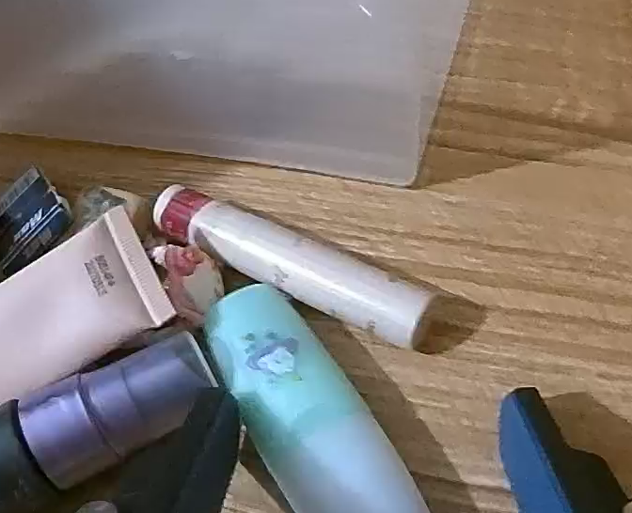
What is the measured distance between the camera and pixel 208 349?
135mm

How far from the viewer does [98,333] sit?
12.3cm

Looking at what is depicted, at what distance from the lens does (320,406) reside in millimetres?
118

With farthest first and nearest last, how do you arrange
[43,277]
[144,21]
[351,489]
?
[144,21] → [43,277] → [351,489]

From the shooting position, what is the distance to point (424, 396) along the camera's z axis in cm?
13.0

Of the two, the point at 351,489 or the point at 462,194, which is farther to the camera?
the point at 462,194

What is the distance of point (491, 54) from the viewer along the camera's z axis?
0.211m

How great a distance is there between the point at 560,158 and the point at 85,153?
0.169m

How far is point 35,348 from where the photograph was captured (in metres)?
0.122

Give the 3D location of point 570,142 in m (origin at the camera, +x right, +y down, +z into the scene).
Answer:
(0.083, -0.038, 0.176)

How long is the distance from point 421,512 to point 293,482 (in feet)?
0.086

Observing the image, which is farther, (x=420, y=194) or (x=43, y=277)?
(x=420, y=194)

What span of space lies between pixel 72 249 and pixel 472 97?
14.2 centimetres

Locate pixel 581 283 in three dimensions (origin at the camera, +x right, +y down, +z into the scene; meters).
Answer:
(0.070, 0.007, 0.142)

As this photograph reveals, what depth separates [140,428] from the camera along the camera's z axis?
120 millimetres

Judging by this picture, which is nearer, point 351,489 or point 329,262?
point 351,489

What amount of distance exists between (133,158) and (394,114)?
99 millimetres

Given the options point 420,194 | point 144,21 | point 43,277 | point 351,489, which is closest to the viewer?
point 351,489

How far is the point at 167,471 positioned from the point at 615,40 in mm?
232

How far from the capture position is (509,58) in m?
0.209

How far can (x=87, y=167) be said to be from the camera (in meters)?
0.200

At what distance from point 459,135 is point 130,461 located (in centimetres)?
13.9

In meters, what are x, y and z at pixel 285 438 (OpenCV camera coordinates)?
(-0.007, 0.037, 0.115)
